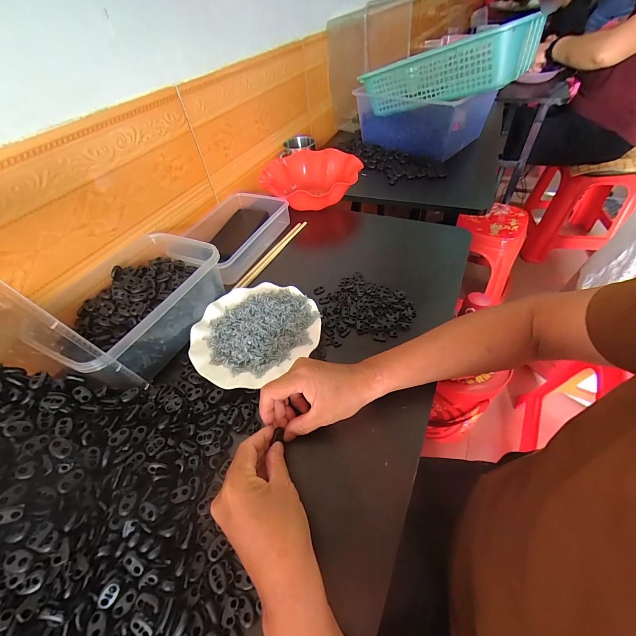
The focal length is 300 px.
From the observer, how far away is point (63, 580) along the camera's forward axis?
0.24m

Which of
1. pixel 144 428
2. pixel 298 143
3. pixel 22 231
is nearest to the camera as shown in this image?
pixel 144 428

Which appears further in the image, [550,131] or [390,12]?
[550,131]

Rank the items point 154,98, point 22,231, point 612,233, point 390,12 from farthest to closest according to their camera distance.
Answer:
point 612,233, point 390,12, point 154,98, point 22,231

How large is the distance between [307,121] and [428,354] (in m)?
0.89

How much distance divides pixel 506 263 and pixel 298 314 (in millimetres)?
1037

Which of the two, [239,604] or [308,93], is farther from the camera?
[308,93]

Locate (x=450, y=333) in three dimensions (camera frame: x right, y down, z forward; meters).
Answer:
(0.158, 0.018, 0.356)

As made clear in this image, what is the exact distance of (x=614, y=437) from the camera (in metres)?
0.23

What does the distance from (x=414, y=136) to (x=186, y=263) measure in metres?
0.63

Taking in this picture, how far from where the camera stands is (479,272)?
1465mm

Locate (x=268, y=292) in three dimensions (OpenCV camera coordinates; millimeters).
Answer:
(-79, -41, 479)

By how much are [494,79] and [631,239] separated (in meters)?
0.47

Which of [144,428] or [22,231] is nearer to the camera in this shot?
[144,428]

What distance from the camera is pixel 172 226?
22.05 inches

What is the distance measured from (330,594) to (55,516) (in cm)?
24.8

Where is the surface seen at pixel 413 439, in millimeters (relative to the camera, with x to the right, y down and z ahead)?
(107, 137, 336)

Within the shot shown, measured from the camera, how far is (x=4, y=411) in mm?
291

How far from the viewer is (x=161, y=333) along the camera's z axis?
1.379 feet

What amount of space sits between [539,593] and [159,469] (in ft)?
1.12

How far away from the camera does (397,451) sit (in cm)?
33.2

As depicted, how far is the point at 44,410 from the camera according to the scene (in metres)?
0.30

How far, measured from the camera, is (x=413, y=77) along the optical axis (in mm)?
672
